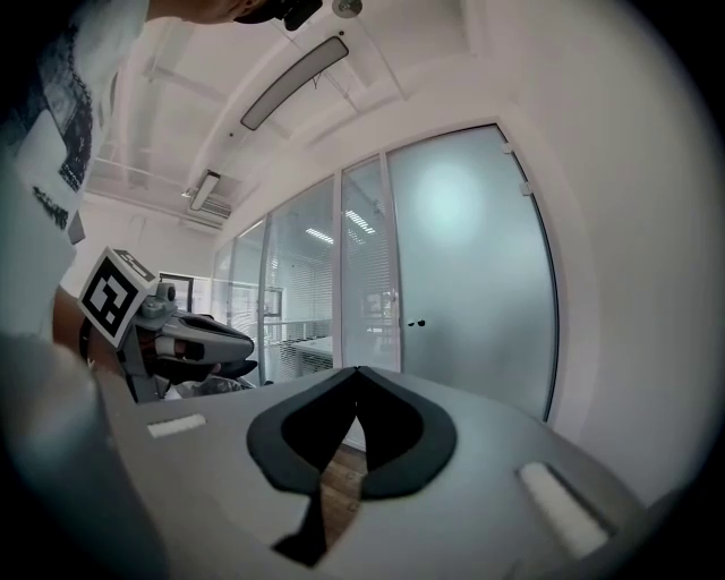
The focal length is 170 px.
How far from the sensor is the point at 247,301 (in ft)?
6.045

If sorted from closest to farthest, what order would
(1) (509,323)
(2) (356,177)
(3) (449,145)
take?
(1) (509,323)
(3) (449,145)
(2) (356,177)

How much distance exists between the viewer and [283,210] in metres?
1.660

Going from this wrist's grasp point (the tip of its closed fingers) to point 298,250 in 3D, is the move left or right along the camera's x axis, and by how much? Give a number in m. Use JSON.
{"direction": "left", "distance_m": 0.543}

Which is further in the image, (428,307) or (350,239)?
(350,239)

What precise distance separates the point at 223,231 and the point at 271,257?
84.63 inches

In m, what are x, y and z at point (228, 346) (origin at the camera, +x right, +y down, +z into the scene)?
(-0.143, 0.067, 0.152)

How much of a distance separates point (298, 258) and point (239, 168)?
2.483m

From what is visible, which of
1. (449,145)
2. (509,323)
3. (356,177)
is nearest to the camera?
(509,323)

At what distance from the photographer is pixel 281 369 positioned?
1433mm

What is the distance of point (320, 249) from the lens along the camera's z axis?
4.282 feet

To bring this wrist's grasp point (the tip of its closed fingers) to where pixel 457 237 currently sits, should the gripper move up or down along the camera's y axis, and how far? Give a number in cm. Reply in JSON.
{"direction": "up", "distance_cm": 30.5}

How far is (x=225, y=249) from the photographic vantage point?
2480mm

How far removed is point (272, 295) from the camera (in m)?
1.582

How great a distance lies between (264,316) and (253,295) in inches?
13.97

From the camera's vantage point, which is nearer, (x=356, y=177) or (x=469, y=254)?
(x=469, y=254)

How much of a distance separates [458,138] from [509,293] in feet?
3.401

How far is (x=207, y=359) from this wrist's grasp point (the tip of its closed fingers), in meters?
0.152

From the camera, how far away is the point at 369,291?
1.060 m

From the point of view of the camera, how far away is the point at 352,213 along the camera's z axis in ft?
3.898

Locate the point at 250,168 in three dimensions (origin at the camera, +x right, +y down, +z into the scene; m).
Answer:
(-1.881, -1.977, 2.298)

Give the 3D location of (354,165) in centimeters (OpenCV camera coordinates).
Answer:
(-5.9, -96.5, 124.1)

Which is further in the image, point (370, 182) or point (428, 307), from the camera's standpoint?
point (370, 182)

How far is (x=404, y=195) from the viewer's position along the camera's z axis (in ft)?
3.334

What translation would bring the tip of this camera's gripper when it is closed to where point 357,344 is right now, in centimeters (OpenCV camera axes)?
(-1.8, 33.8, 95.6)

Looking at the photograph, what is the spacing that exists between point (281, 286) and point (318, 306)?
52.1 centimetres

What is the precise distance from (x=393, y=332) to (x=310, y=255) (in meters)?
0.878
